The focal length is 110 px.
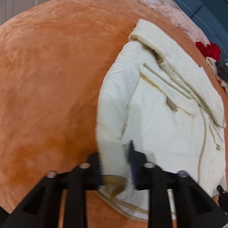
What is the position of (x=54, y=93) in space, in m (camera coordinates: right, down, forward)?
(-0.075, -0.027, 0.126)

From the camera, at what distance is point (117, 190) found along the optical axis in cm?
8.8

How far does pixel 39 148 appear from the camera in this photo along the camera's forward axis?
0.097 m

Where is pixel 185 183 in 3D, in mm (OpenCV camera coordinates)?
(46, 45, 51)

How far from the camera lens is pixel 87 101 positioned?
141 millimetres

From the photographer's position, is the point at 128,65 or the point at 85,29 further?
the point at 85,29

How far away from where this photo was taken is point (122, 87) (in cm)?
13.5

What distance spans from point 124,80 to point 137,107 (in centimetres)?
3.9

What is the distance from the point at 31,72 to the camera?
11.9 centimetres

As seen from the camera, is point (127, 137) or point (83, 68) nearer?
point (127, 137)

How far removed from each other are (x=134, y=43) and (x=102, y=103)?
0.157 metres

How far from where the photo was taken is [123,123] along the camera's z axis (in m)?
0.123

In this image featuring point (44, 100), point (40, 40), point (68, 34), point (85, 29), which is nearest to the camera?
point (44, 100)

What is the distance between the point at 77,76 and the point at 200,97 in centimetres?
28.2

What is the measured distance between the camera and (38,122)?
0.349ft

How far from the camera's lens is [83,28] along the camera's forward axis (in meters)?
0.190

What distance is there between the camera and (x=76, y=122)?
12.7cm

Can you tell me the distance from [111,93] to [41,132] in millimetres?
92

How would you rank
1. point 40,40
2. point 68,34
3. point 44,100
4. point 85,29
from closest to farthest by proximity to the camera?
point 44,100
point 40,40
point 68,34
point 85,29

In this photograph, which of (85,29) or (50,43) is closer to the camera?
(50,43)

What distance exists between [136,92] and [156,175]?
0.116 metres

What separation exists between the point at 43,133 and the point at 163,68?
245 mm

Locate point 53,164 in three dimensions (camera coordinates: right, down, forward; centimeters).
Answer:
(-6.5, 5.3, 9.8)
